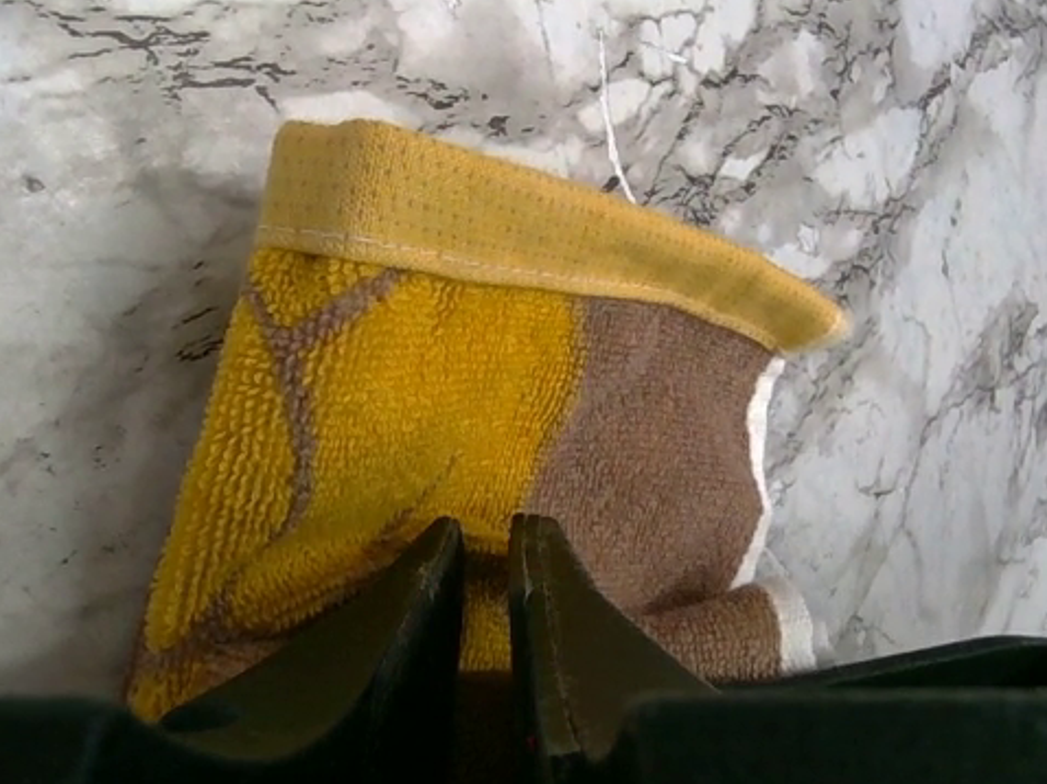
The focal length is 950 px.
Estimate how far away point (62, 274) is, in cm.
11.6
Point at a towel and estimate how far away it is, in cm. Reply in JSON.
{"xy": [504, 340], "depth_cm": 14.2}
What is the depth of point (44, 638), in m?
0.116
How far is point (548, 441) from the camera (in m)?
0.157
